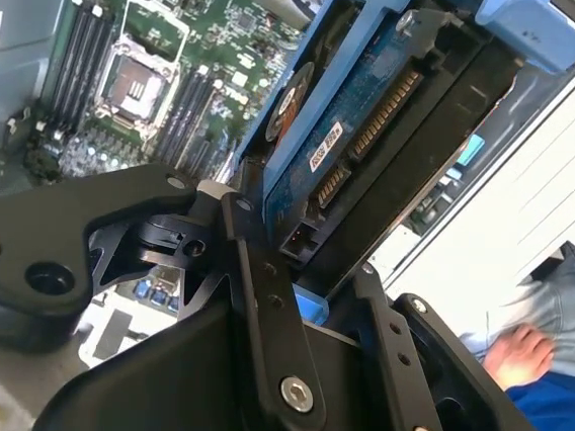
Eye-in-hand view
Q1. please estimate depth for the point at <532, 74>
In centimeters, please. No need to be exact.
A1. 36 cm

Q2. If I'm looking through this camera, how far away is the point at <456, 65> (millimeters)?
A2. 92 mm

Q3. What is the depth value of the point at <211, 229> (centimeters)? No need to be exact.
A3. 11 cm

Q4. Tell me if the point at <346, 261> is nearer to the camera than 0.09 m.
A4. no

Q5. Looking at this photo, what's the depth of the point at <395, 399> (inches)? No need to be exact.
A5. 3 in

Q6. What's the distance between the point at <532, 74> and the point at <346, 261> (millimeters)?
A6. 339 mm

